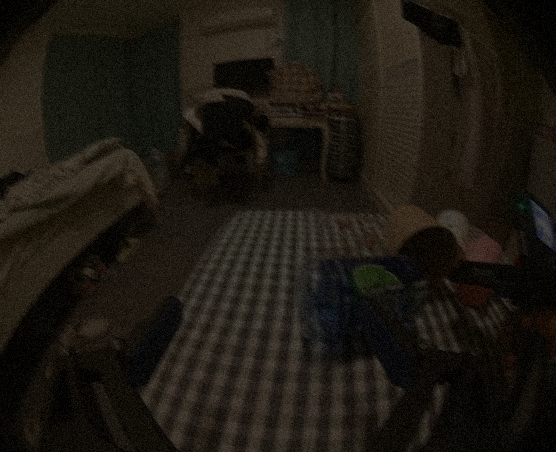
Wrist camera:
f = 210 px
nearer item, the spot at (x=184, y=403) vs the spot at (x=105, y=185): The spot at (x=184, y=403)
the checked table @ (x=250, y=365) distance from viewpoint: 15.5 cm
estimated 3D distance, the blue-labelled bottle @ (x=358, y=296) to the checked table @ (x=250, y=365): 10.3 cm
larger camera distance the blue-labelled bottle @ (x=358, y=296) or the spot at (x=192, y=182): The spot at (x=192, y=182)
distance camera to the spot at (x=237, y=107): 124.1 cm
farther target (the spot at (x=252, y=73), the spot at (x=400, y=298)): The spot at (x=252, y=73)
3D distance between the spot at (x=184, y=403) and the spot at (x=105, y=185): 118.0 cm
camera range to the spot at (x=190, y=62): 198.2 cm
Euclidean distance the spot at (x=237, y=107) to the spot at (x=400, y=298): 147.1 cm
